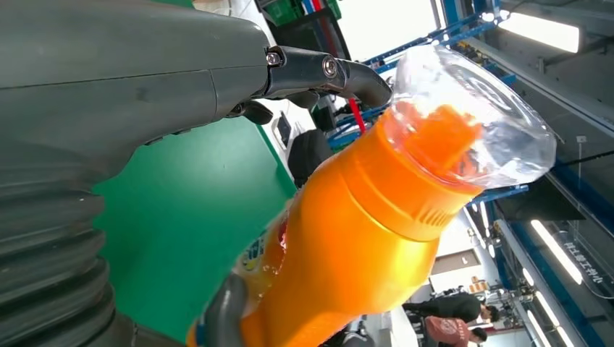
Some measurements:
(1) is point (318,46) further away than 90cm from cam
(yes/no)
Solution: Yes
